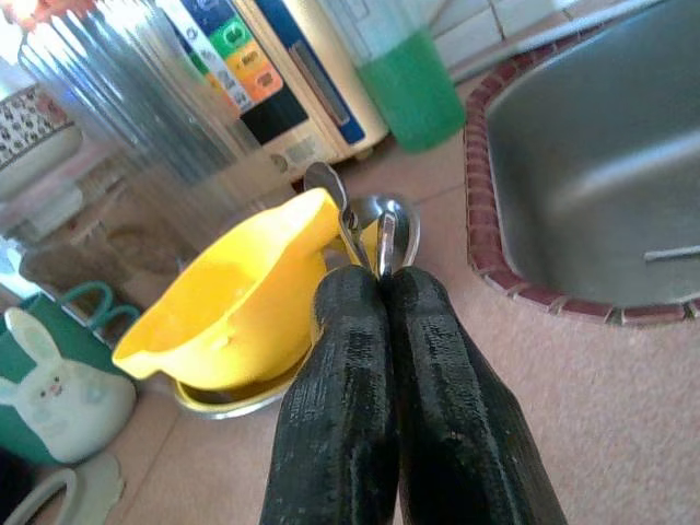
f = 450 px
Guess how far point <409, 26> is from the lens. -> 30.0 cm
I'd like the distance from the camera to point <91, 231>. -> 29.9 cm
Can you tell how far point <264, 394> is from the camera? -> 18.5 cm
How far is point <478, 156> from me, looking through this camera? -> 30.0 cm
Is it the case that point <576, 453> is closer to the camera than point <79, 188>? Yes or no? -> yes
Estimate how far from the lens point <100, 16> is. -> 27.3 cm
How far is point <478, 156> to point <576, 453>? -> 21.6 cm
